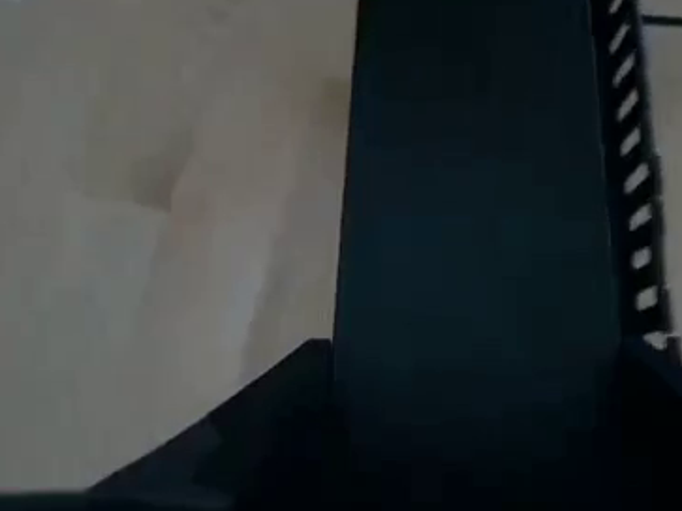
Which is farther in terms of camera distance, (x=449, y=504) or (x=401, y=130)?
(x=401, y=130)

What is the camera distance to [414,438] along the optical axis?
86 millimetres

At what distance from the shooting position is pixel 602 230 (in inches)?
3.66

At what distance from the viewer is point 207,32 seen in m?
0.268

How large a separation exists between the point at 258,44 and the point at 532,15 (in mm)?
177

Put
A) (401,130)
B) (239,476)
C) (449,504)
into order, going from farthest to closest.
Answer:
(401,130)
(449,504)
(239,476)

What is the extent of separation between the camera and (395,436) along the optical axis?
0.285ft

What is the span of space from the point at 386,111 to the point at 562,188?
1.29 inches

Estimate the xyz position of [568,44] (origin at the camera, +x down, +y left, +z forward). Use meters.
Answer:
(-0.038, -0.041, 0.105)

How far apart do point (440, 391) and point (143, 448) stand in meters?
0.169

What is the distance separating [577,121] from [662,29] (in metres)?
0.198

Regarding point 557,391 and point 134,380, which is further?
point 134,380

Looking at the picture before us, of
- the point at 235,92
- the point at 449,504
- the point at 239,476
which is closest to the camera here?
the point at 239,476

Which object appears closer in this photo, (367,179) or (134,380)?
(367,179)

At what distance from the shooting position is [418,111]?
4.11 inches

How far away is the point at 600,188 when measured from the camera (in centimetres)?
9.5

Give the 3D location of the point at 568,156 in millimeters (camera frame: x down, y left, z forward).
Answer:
(-16, -38, 98)

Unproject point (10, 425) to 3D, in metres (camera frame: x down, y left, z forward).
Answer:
(0.061, 0.117, 0.233)

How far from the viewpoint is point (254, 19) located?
26.8 centimetres

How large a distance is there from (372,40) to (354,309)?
51 mm

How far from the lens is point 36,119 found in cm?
26.4

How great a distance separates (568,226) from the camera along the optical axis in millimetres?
94

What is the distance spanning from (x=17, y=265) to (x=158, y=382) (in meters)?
0.073
